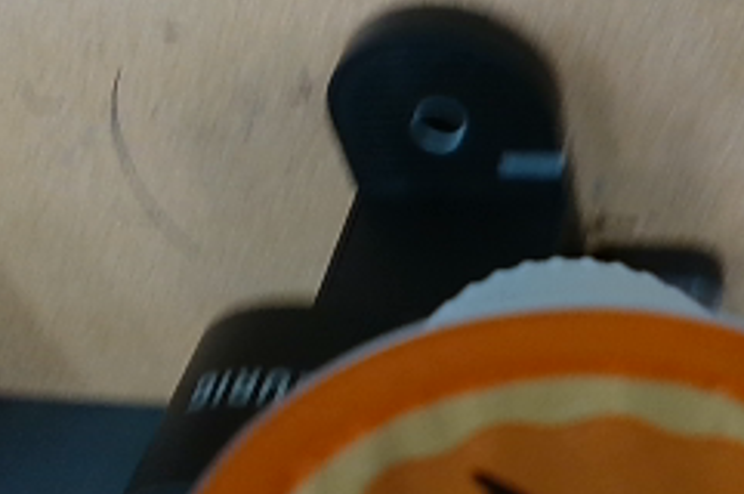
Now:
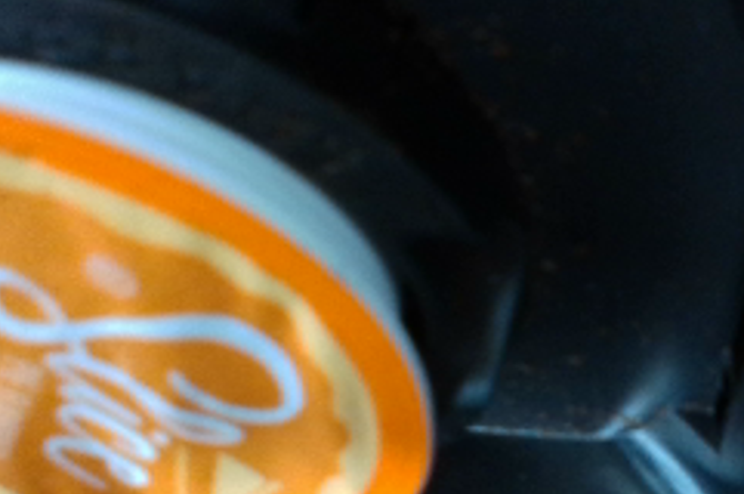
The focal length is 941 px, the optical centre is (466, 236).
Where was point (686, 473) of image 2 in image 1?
out of view
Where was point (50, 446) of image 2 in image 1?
out of view
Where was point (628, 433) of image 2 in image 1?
out of view
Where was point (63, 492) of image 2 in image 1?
out of view
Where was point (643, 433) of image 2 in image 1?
out of view
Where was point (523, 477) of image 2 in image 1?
out of view
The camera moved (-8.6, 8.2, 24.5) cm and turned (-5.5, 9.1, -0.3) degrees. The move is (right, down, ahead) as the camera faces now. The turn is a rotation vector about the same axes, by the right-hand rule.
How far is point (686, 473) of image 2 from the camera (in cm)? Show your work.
Match in image 1: out of view, so can't triangulate
Depth ≈ 8.7 cm
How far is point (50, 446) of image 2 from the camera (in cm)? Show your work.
Match in image 1: out of view, so can't triangulate
Depth ≈ 6.9 cm
